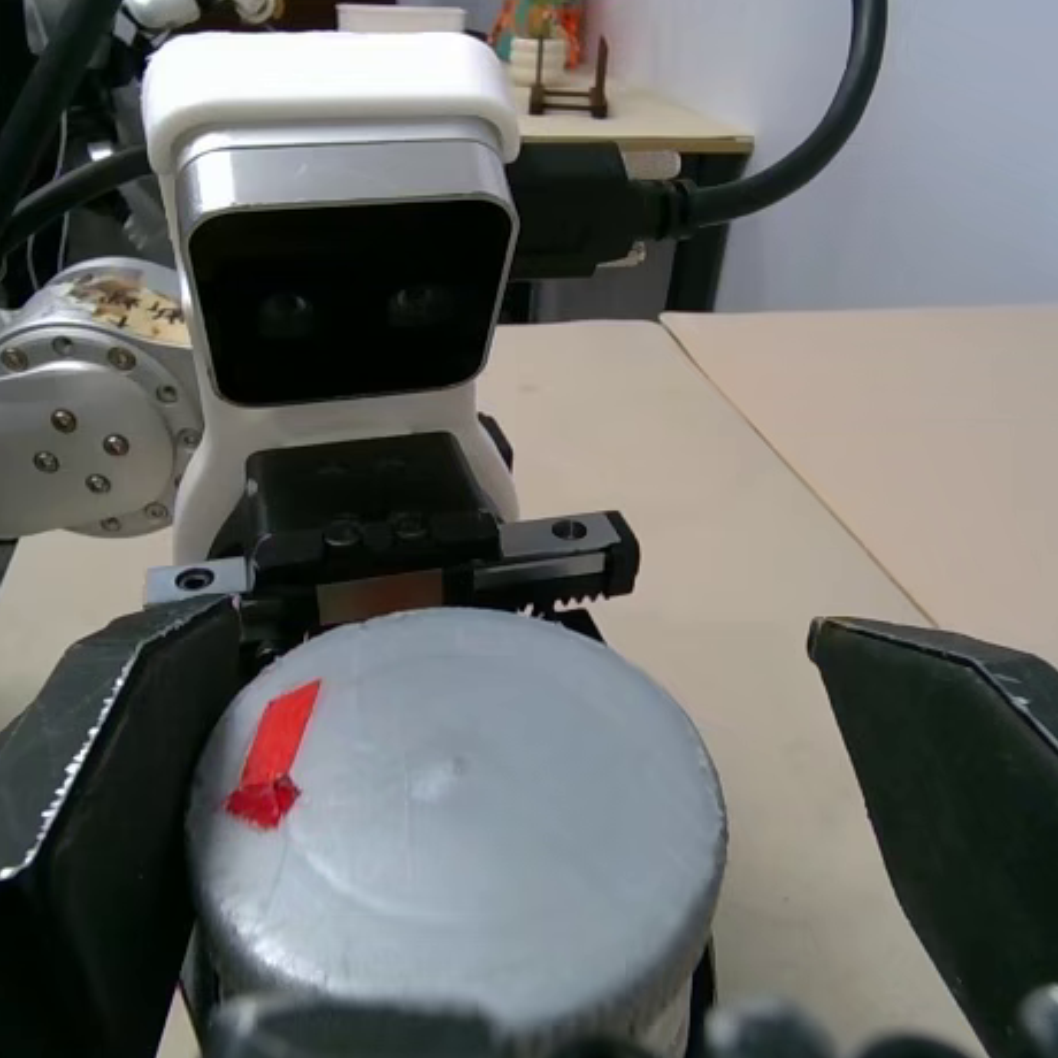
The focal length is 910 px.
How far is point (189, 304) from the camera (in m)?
0.121
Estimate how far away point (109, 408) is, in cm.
19.9
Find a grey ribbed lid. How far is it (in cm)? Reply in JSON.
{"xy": [502, 836], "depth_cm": 7.4}
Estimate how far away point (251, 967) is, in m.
0.067
